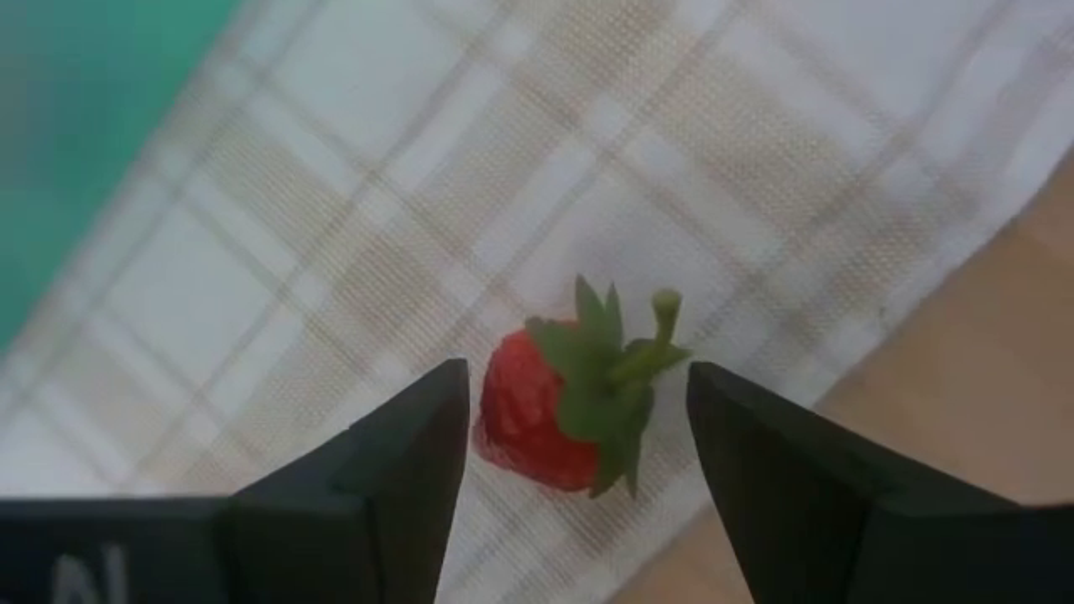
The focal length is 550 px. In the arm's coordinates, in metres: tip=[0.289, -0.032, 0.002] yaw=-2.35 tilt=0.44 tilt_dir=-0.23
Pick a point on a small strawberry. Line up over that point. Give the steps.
Small strawberry: pixel (563, 411)
Spot straight below the gripper: (586, 393)
Offset right in the image ≈ -0.003 m
Offset up in the image ≈ -0.003 m
Image right, in the arm's axes = (cos(yaw), sin(yaw)) = (cos(-2.35), sin(-2.35)) = (-0.703, -0.711)
Image up, in the arm's axes = (-sin(yaw), cos(yaw)) = (0.711, -0.703)
Move = offset right × image right + offset up × image up = -0.003 × (-0.703, -0.711) + (-0.003) × (0.711, -0.703) = (0.000, 0.004) m
Goal = tip + move = (0.289, -0.032) + (0.000, 0.004) = (0.289, -0.028) m
Distance to move = √(0.000² + 0.004²) = 0.004 m
Lined up before moving (within 0.02 m)? 0.004 < 0.02, so yes
